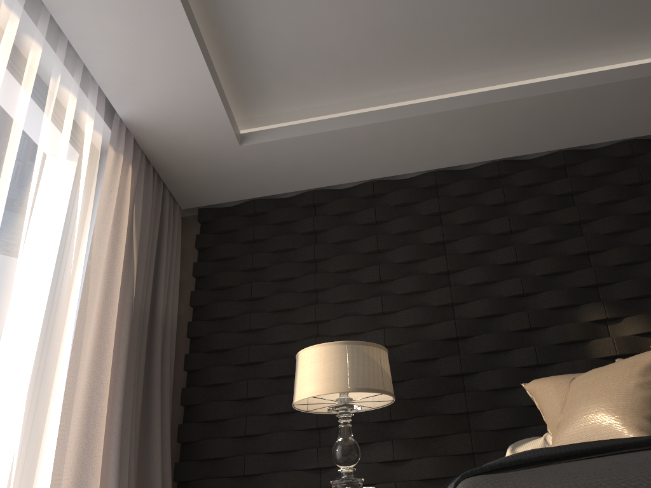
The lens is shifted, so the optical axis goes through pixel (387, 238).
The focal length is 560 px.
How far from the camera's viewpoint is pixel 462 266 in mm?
3253

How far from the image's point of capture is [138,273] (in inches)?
116

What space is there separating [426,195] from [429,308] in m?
0.76

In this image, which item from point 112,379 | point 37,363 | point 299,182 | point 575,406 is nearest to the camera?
point 575,406

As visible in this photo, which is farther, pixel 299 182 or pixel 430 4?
pixel 299 182

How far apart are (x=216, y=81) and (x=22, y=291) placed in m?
1.31

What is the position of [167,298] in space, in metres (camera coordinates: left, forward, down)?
(1.32, 3.37, 0.36)

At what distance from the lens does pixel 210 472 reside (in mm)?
3002

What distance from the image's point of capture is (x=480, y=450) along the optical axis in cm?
279

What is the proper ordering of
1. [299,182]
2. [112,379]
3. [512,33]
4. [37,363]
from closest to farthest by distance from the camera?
[37,363] → [112,379] → [512,33] → [299,182]

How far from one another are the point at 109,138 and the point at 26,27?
2.96 ft

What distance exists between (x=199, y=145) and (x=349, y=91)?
90cm

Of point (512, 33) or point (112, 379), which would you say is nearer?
point (112, 379)

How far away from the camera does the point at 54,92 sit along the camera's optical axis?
7.67 feet

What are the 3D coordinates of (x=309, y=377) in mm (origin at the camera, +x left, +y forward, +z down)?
(336, 2412, 598)

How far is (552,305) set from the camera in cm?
305

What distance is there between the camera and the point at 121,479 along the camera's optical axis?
8.21 ft

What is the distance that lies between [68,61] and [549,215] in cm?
261

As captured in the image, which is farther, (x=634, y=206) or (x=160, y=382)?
(x=634, y=206)

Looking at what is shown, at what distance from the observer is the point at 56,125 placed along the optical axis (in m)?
2.39

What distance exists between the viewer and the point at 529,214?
3.34 metres

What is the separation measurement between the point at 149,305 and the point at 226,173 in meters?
0.91

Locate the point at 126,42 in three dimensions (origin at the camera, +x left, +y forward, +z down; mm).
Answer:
(1159, 2494, -872)
